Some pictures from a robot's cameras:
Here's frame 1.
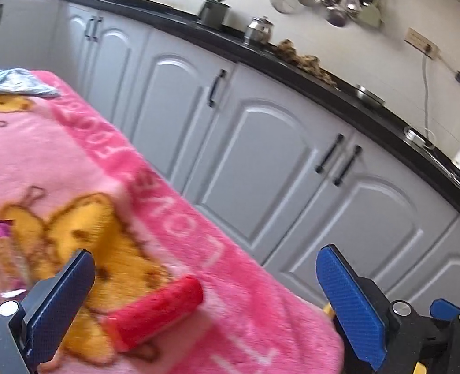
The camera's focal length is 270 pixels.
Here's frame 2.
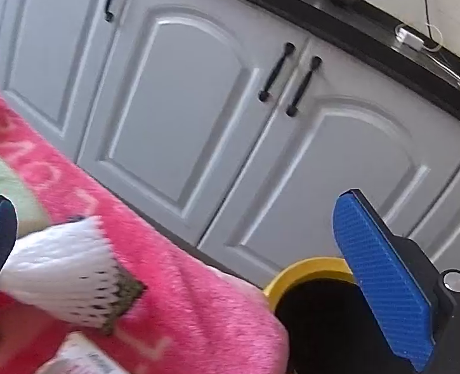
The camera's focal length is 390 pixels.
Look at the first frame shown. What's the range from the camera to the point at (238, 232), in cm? about 94.6 cm
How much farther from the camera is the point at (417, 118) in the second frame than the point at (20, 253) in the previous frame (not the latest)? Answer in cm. 48.9 cm
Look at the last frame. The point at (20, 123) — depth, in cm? about 35.3 cm
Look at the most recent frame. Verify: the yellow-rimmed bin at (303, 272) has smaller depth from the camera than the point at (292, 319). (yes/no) yes
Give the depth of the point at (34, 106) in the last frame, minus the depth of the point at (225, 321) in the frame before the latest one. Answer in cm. 75.3 cm
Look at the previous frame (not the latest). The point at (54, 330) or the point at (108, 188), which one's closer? the point at (54, 330)
